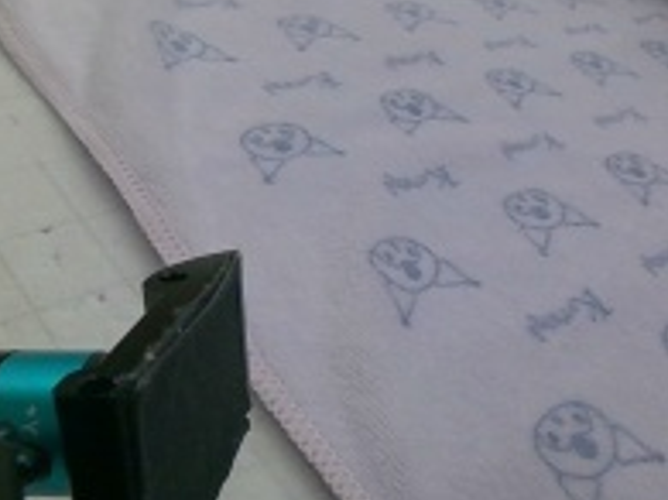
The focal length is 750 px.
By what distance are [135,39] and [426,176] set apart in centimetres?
10.9

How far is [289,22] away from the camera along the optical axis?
289 mm

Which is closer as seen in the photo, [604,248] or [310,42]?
[604,248]

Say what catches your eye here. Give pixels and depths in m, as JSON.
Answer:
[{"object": "hem", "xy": [340, 477], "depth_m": 0.140}]

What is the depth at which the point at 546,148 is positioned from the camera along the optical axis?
0.251 metres

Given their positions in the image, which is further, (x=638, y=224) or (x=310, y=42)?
(x=310, y=42)

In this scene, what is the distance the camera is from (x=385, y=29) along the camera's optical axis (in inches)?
11.82

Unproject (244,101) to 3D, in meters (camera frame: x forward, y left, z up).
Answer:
(0.238, 0.027, 0.046)

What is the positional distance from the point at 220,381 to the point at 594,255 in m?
0.146

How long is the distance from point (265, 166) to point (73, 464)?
0.486 ft

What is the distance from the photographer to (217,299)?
0.093 metres

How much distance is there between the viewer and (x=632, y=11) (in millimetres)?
379

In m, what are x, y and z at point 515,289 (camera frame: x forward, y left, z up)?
(0.191, -0.048, -0.010)

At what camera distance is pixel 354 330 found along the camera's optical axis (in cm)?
17.1

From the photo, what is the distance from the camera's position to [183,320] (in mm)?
85

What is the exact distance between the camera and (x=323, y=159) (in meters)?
0.222

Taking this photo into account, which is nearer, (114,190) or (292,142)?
(114,190)

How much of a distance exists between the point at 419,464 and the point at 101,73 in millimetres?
158
